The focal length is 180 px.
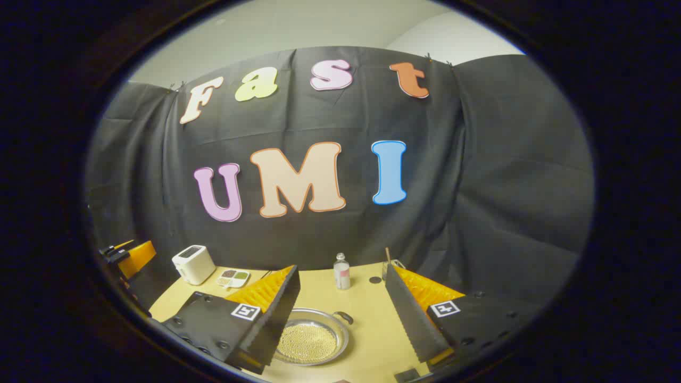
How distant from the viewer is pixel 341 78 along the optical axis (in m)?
0.604

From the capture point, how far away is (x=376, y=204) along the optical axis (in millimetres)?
756

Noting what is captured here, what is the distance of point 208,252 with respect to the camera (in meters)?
0.688

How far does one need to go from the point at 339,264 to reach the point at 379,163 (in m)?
0.494

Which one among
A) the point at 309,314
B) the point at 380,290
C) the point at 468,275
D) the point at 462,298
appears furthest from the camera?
the point at 468,275

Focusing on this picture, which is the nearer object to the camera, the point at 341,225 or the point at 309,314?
the point at 309,314

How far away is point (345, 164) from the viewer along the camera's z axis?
2.263ft

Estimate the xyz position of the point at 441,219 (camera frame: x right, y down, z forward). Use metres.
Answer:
(0.562, 0.152, 0.830)

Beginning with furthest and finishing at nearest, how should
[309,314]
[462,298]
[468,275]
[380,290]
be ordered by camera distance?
[468,275] → [380,290] → [309,314] → [462,298]

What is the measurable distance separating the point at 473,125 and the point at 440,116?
190 millimetres

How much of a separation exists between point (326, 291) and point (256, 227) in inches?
17.55

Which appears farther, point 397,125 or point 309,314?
point 397,125

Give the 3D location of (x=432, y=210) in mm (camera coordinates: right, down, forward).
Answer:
(490, 90, 820)

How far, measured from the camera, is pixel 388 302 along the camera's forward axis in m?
0.514

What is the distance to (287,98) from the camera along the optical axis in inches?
23.82

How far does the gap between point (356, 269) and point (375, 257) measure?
0.394 feet

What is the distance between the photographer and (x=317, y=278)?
71.4cm

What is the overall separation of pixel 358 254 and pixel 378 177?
1.411ft

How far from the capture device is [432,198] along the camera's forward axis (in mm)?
782

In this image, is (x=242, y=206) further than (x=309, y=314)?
Yes

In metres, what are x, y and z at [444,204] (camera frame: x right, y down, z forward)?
(0.566, 0.052, 0.810)

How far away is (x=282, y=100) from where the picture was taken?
60.5 centimetres

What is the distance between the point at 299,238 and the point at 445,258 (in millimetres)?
882
